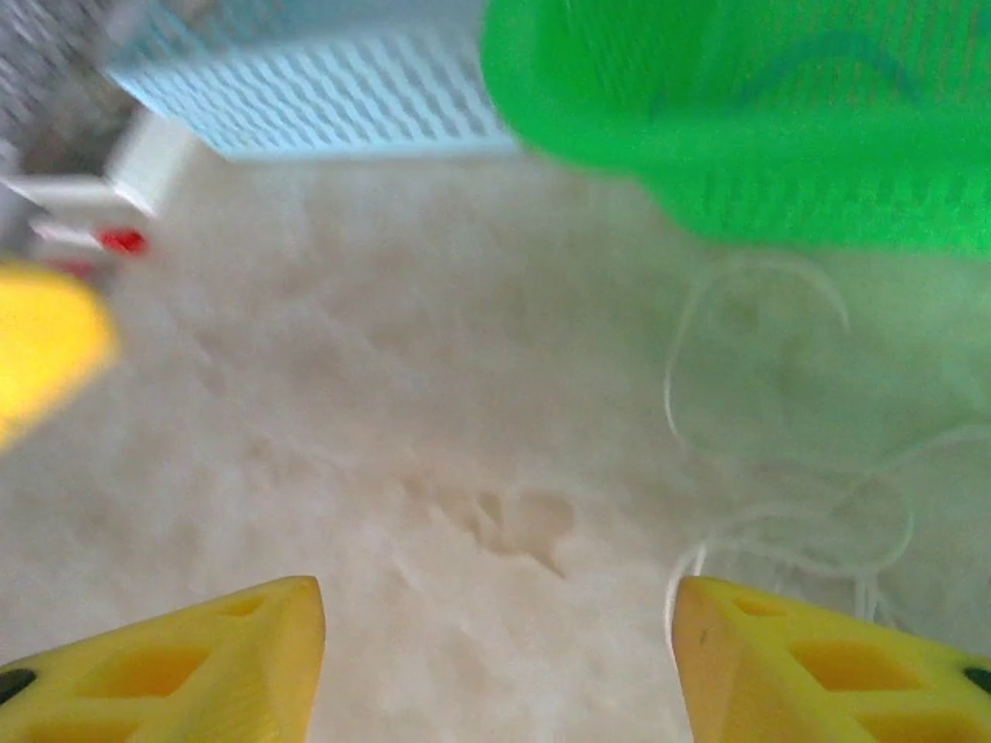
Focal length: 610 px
Would the light blue basket near (270, 78) be left of centre in a horizontally flipped copy of this image?
Answer:
no
If an object sitting exactly at the photo's centre swapped places with the light blue basket near (270, 78), which way would that object move, right or left?
Answer:
left
From which side should air be blown at the green basket near (827, 123) to move it toward the photo's middle, right or left?
Answer:
right
